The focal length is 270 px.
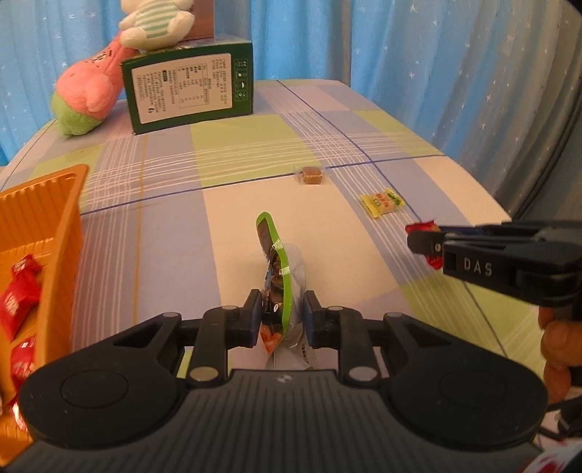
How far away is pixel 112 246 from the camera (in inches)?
8.91

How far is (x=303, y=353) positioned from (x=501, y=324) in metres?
0.207

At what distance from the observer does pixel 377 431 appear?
4.1 centimetres

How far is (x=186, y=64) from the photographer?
0.331 m

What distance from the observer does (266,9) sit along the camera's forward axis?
545 mm

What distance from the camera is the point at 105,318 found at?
176 millimetres

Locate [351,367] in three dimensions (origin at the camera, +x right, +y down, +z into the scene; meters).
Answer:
(0.018, 0.036, 0.063)

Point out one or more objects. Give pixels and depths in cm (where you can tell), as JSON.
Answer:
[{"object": "green-edged snack packet", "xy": [276, 276], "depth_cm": 14.8}, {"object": "orange basket", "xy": [43, 233]}, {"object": "green box", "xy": [189, 91], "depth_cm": 36.3}, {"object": "yellow candy", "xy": [382, 203], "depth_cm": 27.5}, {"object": "pink-and-green plush", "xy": [87, 95], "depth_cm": 32.4}]

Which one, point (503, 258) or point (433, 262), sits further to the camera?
point (433, 262)

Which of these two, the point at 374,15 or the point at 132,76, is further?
the point at 374,15

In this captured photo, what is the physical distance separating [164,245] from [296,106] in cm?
36.2

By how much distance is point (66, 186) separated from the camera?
0.667ft

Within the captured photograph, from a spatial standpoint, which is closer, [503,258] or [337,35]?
[503,258]

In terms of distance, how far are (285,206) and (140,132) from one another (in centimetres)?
28.7

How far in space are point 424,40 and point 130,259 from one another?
0.844 meters

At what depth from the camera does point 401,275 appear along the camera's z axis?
0.227m

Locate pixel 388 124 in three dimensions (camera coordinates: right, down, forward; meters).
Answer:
(0.193, -0.196, 0.452)

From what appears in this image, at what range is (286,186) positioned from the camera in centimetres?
30.0
